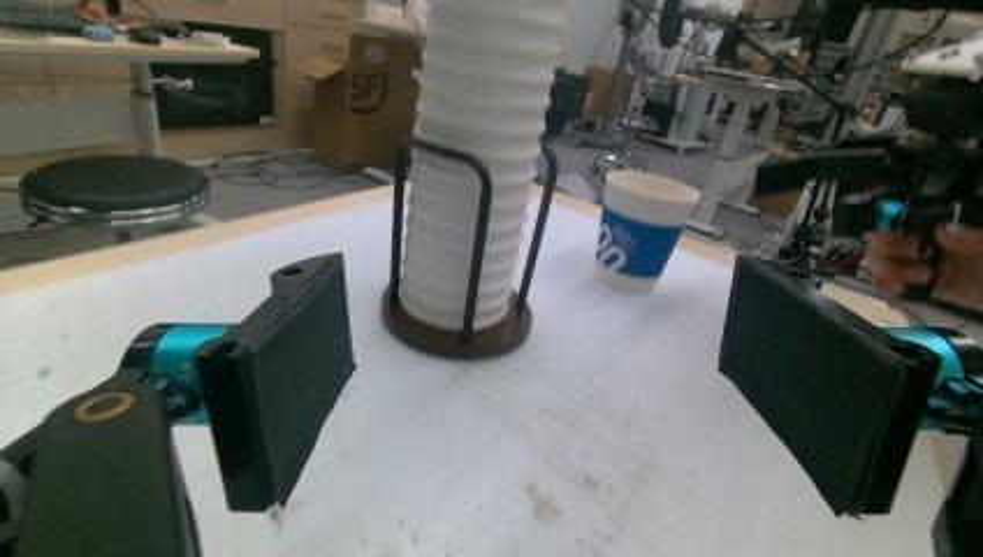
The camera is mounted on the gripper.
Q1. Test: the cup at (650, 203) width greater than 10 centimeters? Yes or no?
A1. no

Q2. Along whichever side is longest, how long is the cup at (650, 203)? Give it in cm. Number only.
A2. 11.2

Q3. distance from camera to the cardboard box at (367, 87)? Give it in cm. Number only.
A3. 244.7

